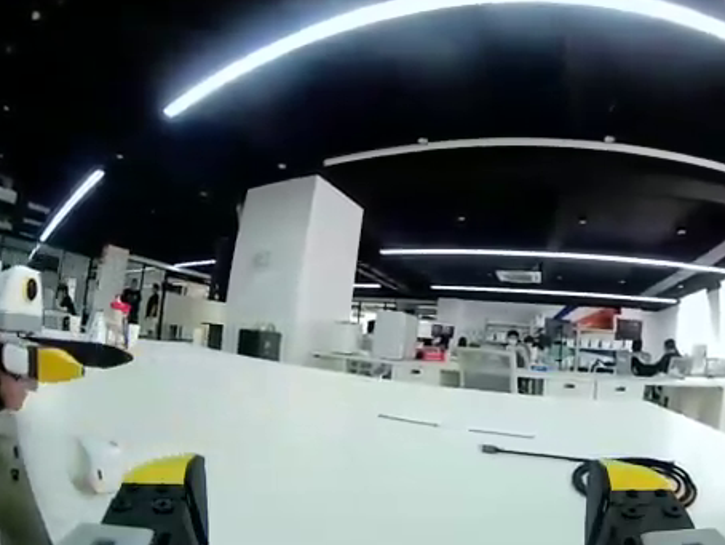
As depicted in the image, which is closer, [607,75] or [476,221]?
[607,75]

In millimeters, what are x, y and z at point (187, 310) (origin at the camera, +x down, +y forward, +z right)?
(759, 7060, -4072)

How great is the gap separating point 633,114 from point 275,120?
3211 mm

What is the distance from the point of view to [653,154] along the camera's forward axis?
204.8 centimetres

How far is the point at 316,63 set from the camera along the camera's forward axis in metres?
2.28

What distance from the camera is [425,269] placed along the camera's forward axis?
5.46m

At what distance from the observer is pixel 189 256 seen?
6366 millimetres

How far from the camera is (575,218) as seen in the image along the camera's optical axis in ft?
12.15

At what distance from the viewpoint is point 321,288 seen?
3609 millimetres

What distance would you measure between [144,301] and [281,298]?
5.26m

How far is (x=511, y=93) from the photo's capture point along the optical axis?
2.25m

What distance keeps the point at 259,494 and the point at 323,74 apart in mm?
2838

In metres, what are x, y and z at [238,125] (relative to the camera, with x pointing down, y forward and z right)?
(-1.515, 3.044, -1.266)

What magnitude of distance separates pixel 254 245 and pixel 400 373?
2.21 meters

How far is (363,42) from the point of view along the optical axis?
6.748 feet

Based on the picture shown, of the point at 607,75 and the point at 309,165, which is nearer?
the point at 607,75

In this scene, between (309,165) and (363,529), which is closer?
(363,529)

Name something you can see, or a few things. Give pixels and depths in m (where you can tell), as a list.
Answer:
- white pillar [289, 272]: 3.395 m
- adapter [103, 464]
- cable coil [673, 478]
